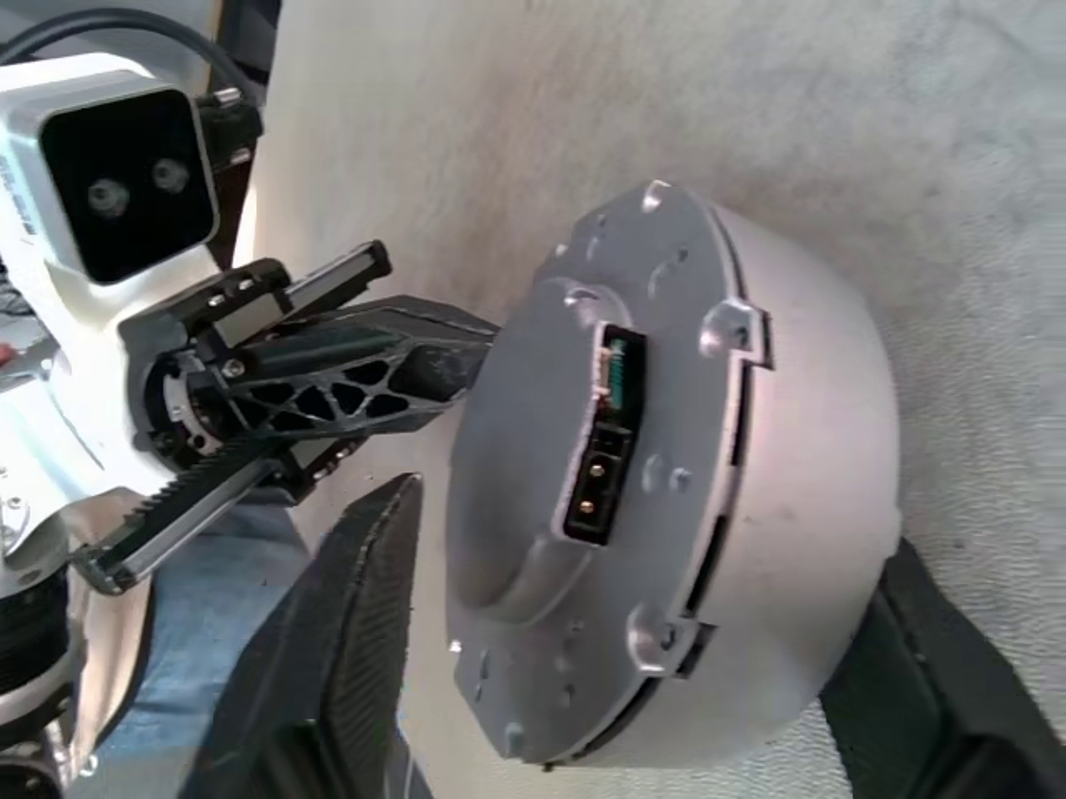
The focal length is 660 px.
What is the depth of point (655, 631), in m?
0.072
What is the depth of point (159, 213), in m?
0.148
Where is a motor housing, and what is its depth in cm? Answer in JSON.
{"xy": [667, 500], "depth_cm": 7.1}
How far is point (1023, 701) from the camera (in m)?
0.062
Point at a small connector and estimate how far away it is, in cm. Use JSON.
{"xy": [603, 436], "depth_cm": 8.0}
